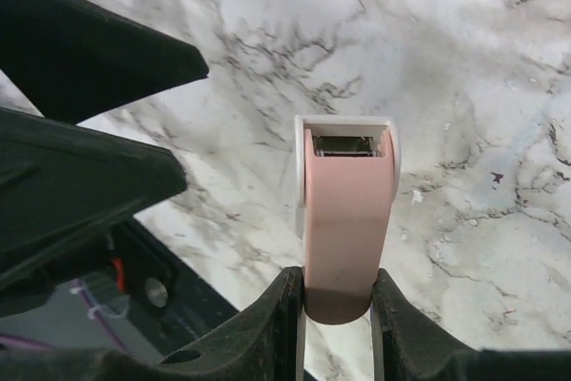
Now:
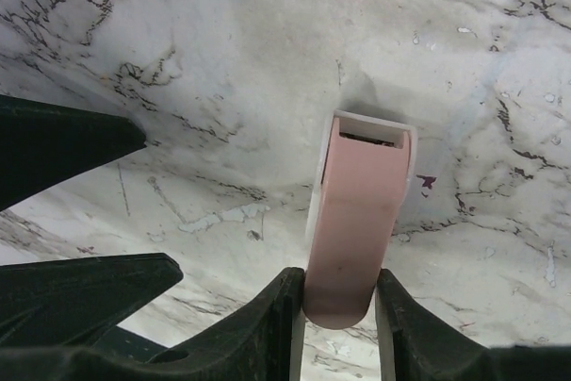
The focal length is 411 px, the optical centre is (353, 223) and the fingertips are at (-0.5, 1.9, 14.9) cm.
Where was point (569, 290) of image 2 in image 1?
out of view
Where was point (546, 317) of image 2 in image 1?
out of view
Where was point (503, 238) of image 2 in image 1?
[545, 228]
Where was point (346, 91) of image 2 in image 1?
[457, 110]
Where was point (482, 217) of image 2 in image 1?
[532, 209]
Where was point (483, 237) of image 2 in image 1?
[531, 226]
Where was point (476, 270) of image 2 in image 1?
[522, 256]
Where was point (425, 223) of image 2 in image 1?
[490, 210]
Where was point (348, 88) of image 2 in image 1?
[458, 108]
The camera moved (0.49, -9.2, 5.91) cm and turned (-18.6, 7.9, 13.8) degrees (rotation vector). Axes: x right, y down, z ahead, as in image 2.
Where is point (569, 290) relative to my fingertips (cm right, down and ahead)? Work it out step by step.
Same point in image 1: out of view, so can't triangulate
Depth ≈ 15.7 cm
Right of the camera = (x - centre x) · depth / focal length = (569 - 353) · 15.7 / 411 = 8.3 cm
Down from the camera = (y - centre y) · depth / focal length = (290 - 223) · 15.7 / 411 = 2.6 cm
From the fingertips = (right, down, depth) - fingertips = (8.3, 2.6, 15.7) - (-0.5, 1.9, 14.9) = (8.8, 0.7, 0.8) cm
Would the fingertips close on that exact spot? no
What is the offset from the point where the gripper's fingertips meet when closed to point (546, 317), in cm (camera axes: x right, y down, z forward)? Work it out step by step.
Same point in image 1: out of view, so can't triangulate
Depth ≈ 16.9 cm
Right of the camera = (x - centre x) · depth / focal length = (546 - 353) · 16.9 / 411 = 7.9 cm
Down from the camera = (y - centre y) · depth / focal length = (317 - 223) · 16.9 / 411 = 3.9 cm
From the fingertips = (right, down, depth) - fingertips = (7.9, 3.9, 16.9) - (-0.5, 1.9, 14.9) = (8.4, 2.0, 2.0) cm
Would the fingertips close on that exact spot? no
